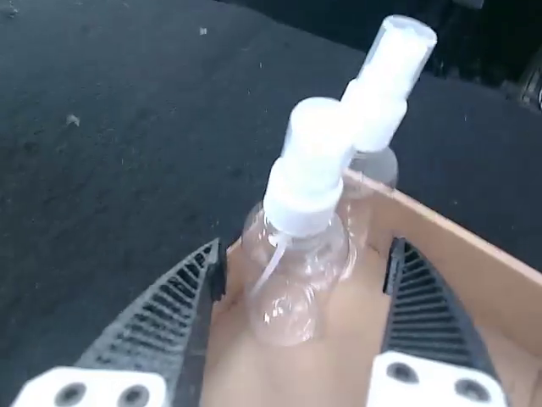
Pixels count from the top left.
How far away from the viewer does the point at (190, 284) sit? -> around 4.3in
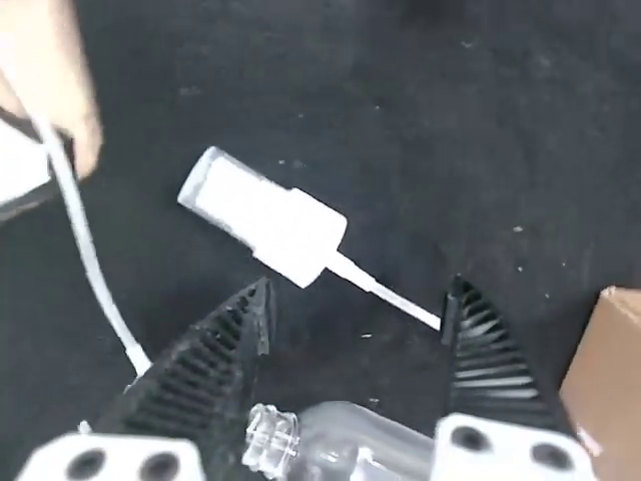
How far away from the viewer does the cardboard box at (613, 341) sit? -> around 5.8in
